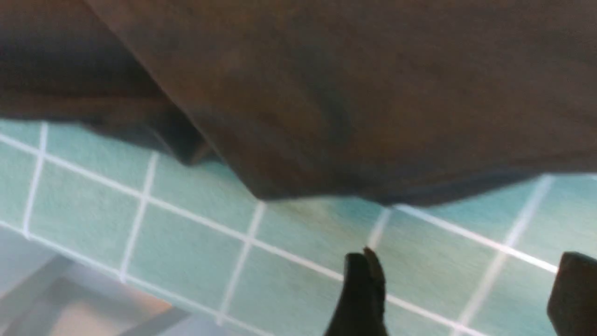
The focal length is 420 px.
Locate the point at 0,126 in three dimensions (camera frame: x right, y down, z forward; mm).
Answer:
(-133, -21, 184)

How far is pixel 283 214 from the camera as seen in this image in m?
0.179

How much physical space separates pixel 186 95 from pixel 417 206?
0.330 ft

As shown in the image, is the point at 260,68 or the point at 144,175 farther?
the point at 144,175

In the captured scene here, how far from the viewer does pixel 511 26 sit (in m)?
0.146

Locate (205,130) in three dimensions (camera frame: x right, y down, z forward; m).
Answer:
(-0.039, -0.017, 0.164)

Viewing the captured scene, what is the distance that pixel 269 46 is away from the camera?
0.157 metres

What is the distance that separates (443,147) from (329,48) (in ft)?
0.181

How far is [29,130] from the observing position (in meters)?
0.183

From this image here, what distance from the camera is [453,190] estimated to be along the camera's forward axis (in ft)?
0.520

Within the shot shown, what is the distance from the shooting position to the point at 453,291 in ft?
0.586

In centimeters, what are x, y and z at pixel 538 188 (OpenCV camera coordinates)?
(8.9, 0.5, 16.3)

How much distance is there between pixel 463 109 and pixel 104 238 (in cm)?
16.1

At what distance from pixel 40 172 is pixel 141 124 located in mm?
59

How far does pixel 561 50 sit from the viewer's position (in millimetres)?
145

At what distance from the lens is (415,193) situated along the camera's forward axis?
0.161 metres

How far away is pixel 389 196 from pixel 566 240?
71 mm

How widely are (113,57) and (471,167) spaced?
142 millimetres

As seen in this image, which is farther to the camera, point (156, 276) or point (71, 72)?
point (156, 276)

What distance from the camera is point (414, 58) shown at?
152 mm

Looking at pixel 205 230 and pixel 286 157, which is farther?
pixel 205 230
